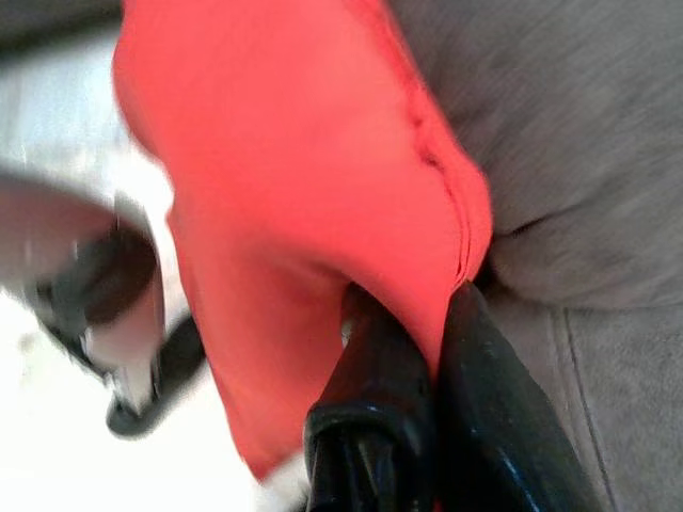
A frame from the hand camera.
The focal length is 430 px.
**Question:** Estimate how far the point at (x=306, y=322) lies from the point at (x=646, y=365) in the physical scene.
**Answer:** 14.9 centimetres

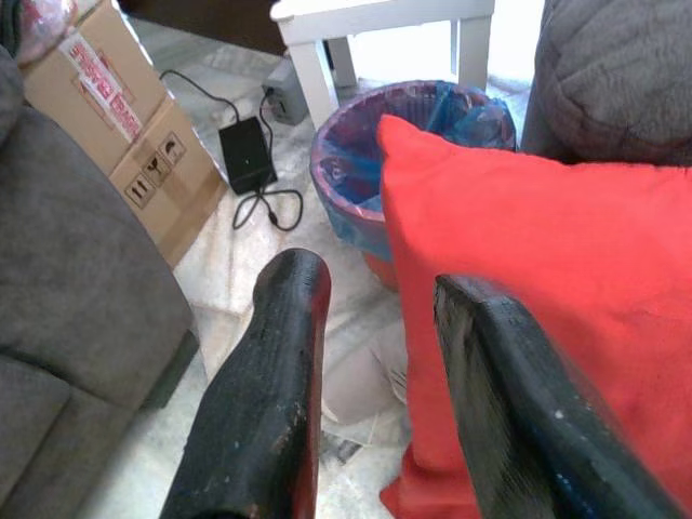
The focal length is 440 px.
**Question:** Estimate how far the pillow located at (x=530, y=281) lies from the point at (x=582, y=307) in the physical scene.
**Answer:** 2.5 centimetres

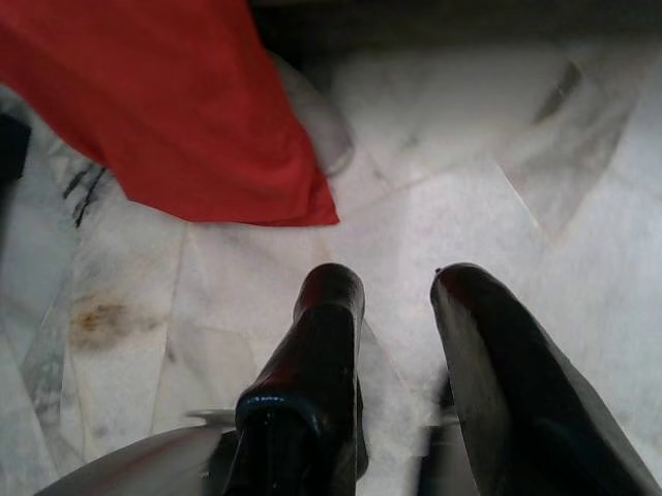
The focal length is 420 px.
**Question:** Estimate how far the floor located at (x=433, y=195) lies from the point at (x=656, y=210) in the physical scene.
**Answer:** 29.1 centimetres

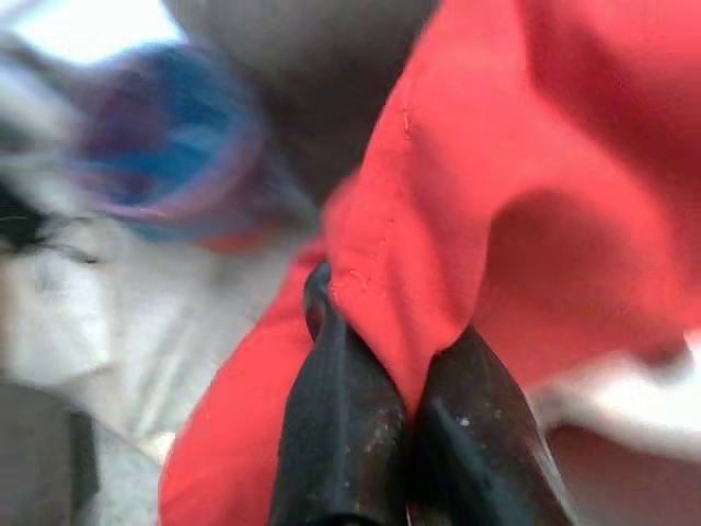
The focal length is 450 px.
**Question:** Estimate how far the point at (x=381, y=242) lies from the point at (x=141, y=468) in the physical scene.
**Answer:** 80.5 centimetres

